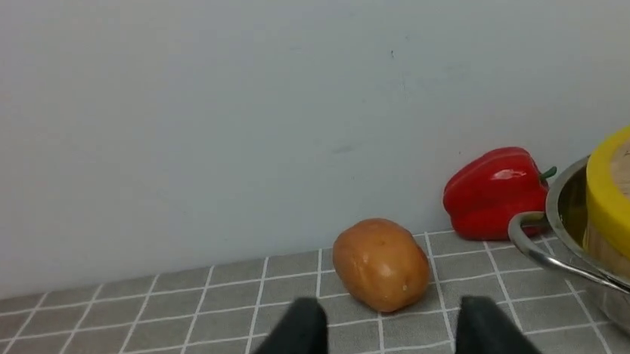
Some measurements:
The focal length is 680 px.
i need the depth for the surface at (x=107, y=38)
55.3 centimeters
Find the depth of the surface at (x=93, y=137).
58.7 centimeters
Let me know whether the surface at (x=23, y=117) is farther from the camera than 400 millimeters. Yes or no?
Yes
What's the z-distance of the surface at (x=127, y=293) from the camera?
60.6 centimeters
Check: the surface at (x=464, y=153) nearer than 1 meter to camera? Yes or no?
Yes
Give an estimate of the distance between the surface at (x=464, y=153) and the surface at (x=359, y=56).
12.8 centimeters
